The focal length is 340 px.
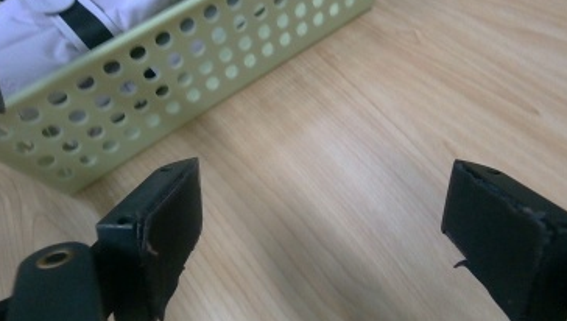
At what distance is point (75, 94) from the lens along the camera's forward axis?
0.170 meters

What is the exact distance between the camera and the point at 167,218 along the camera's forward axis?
7.5 cm

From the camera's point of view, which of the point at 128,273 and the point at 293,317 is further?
the point at 293,317

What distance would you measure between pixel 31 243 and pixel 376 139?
22.1cm

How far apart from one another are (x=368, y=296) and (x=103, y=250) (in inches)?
5.51

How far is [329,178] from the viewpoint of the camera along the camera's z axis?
0.204 meters

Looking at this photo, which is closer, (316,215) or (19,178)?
(316,215)

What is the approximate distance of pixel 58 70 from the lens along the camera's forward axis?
0.525 ft

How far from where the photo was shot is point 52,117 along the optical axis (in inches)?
6.75

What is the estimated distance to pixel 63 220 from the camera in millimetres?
212

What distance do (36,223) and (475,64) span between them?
308 millimetres

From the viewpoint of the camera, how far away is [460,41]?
0.802 feet

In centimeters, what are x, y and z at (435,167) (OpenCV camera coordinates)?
(9.0, 0.4, 19.9)

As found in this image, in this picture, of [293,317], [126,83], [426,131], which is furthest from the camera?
[426,131]

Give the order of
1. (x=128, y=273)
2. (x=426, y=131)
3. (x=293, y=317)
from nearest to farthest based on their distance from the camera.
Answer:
(x=128, y=273), (x=293, y=317), (x=426, y=131)

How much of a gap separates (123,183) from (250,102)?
3.91 inches

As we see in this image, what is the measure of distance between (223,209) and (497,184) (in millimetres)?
154

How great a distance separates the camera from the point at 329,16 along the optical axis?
24.8 cm

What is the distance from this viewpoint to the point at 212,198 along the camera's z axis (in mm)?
207

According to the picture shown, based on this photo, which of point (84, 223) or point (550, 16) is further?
point (550, 16)

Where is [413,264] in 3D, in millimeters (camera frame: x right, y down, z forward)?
(68, 54, 174)

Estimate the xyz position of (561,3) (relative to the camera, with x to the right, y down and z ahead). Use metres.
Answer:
(0.209, -0.117, 0.250)
